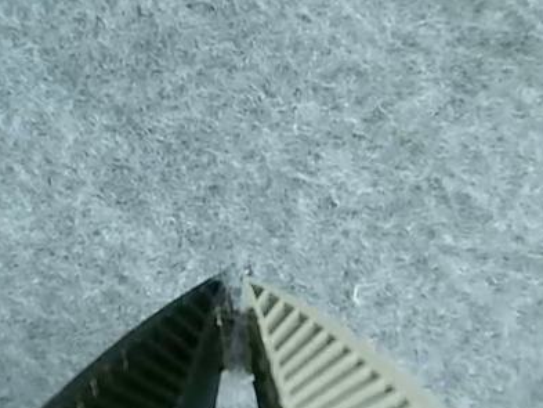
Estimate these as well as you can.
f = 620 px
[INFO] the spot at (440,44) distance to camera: 14 centimeters.
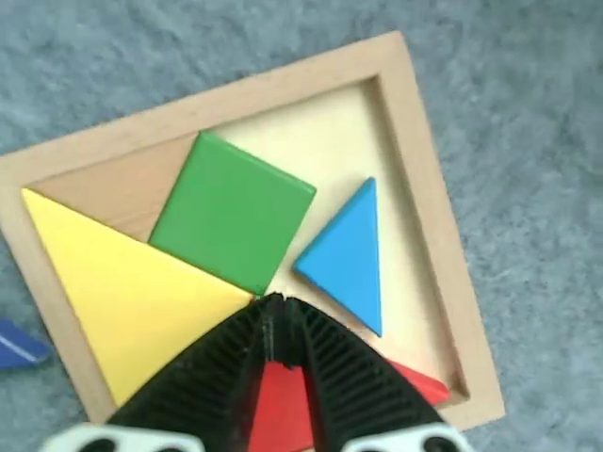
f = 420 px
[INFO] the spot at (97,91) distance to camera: 12 centimeters.
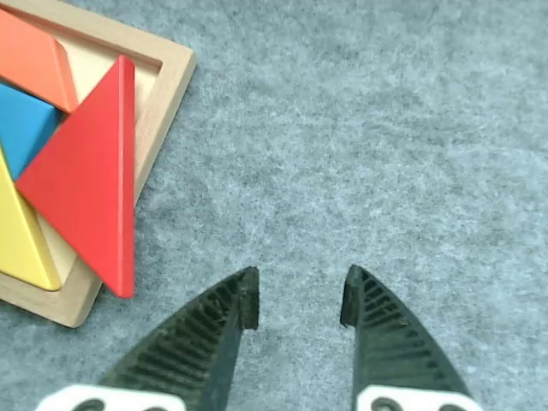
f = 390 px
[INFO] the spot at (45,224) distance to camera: 15 centimeters.
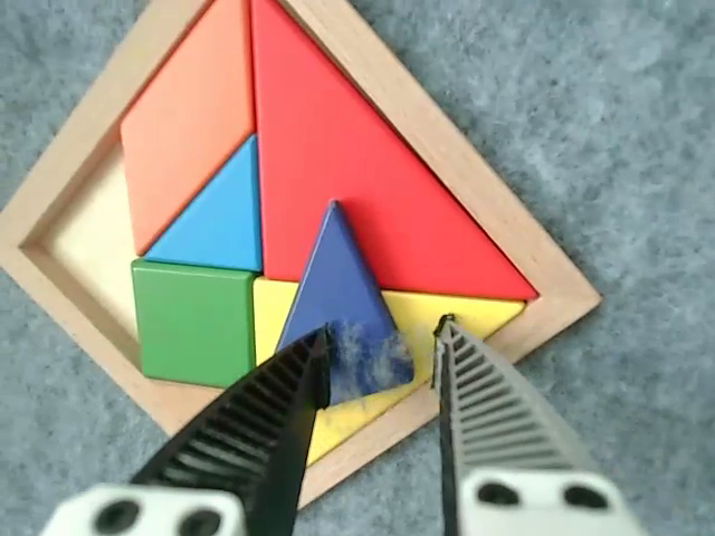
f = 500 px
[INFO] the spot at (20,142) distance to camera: 14 centimeters.
